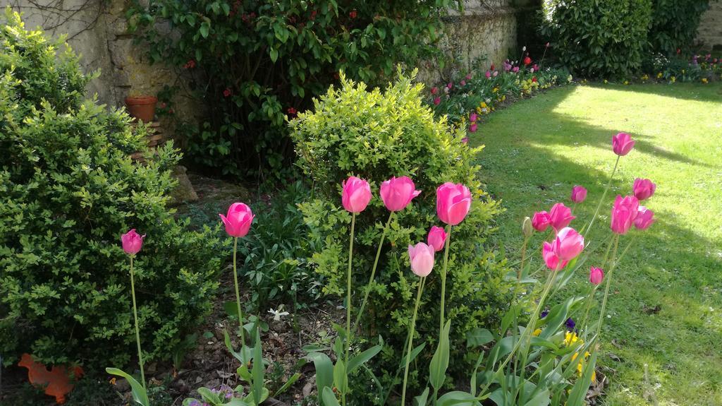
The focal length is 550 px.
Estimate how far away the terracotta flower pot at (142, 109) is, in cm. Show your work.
Edge pixels: (125, 102), (157, 102)
True span ≈ 24.4 cm
Apparent span = 157 − 125 = 32 px
Depth = focal length × true span ÷ apparent span = 550 × 24.4 ÷ 32 = 419.4 cm
